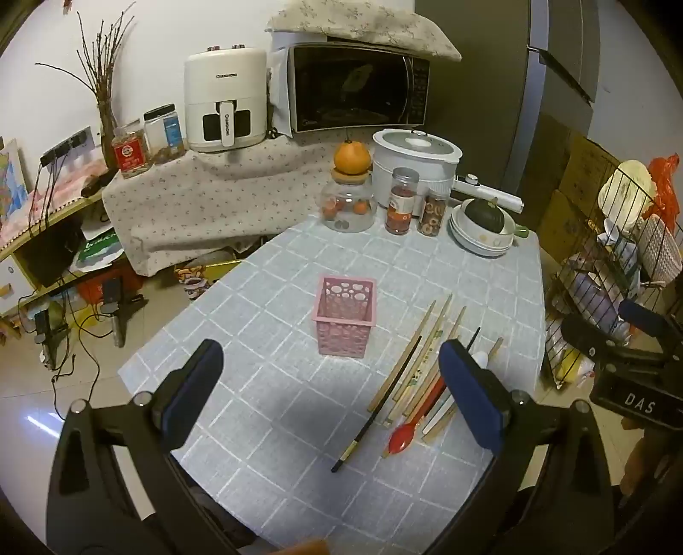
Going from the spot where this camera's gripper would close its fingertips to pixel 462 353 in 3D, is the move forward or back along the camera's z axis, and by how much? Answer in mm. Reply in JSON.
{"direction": "back", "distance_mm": 37}

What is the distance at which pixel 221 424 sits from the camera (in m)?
0.29

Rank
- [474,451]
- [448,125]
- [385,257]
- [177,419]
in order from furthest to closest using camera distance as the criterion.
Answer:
[448,125] → [385,257] → [474,451] → [177,419]

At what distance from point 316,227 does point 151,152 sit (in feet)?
1.69

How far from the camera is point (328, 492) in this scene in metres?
0.23

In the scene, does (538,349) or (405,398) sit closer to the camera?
(405,398)

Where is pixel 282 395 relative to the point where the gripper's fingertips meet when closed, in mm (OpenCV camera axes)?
(-66, 140, 202)

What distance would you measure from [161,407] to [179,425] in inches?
0.40

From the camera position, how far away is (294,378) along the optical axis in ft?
1.15

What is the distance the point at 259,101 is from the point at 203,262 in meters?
0.48

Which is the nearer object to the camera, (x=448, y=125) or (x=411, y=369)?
(x=411, y=369)

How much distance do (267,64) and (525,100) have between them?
0.80m

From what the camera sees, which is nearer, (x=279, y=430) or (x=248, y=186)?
(x=279, y=430)

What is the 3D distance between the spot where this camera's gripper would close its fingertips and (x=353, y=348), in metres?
0.24

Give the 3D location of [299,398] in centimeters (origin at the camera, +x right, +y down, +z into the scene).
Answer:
(-4.1, 17.8, 32.9)

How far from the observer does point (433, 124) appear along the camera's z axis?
0.90 m

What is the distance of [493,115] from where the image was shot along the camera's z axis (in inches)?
25.21

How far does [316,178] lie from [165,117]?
1.617 feet

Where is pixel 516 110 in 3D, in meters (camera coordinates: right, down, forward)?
(0.587, -0.499, 0.552)

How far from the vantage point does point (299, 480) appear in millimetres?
244

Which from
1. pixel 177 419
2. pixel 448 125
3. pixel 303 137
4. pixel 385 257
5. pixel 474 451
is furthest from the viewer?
pixel 448 125

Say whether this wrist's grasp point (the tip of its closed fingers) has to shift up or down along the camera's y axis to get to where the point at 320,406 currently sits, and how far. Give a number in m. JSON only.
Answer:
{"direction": "down", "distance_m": 0.151}

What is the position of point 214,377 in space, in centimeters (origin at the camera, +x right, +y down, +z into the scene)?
(-4.9, 4.5, 9.6)

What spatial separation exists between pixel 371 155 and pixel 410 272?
0.44 m

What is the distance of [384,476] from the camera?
0.25m

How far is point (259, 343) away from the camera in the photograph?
0.39 m

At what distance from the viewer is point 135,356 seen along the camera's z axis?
350 millimetres
